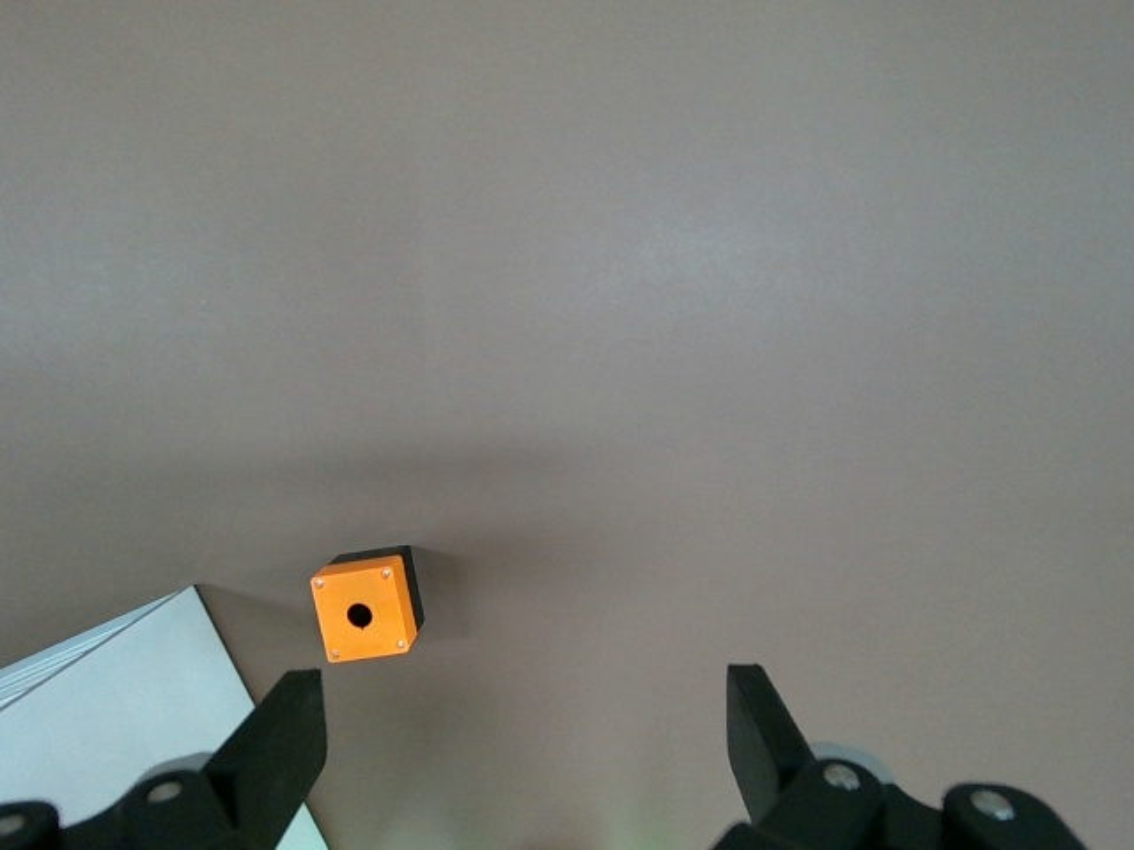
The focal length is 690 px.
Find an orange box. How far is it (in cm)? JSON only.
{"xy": [367, 601], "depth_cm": 57.8}
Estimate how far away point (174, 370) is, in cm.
62.2
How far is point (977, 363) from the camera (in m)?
0.608
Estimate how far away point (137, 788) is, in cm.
10.5
